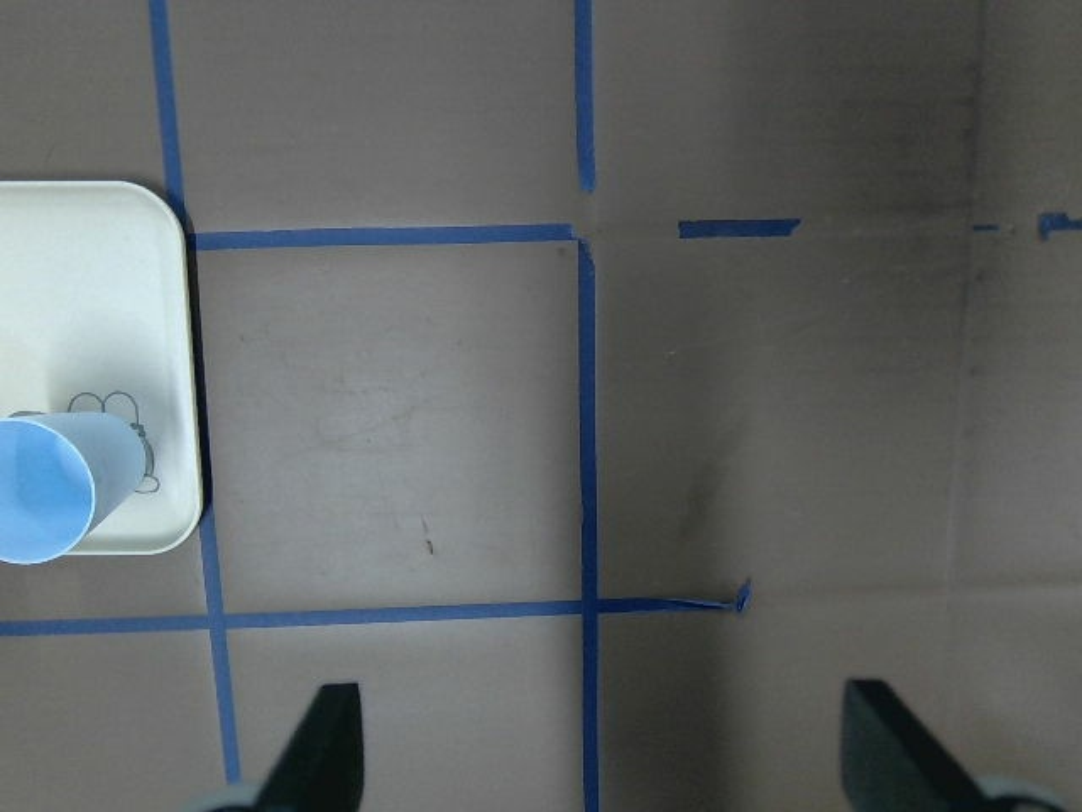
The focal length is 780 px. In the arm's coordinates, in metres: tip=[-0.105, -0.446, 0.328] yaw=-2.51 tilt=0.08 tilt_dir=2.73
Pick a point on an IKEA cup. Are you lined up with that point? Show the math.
IKEA cup: pixel (54, 482)
Where the gripper would land: (544, 410)
Error right in the picture ≈ -0.288 m
Error up in the picture ≈ -0.032 m
Picture right, in the arm's axes = (cos(yaw), sin(yaw)) = (cos(-2.51), sin(-2.51)) = (-0.807, -0.590)
Picture up, in the arm's axes = (-sin(yaw), cos(yaw)) = (0.590, -0.807)
Move = error right * picture right + error up * picture up = -0.288 * (-0.807, -0.590) + (-0.032) * (0.590, -0.807) = (0.214, 0.196) m
New position = tip + move = (-0.105, -0.446) + (0.214, 0.196) = (0.109, -0.250) m
Length of the move = sqrt(0.214^2 + 0.196^2) = 0.290 m
Lined up (within 0.02 m)? 0.290 >= 0.02, so no
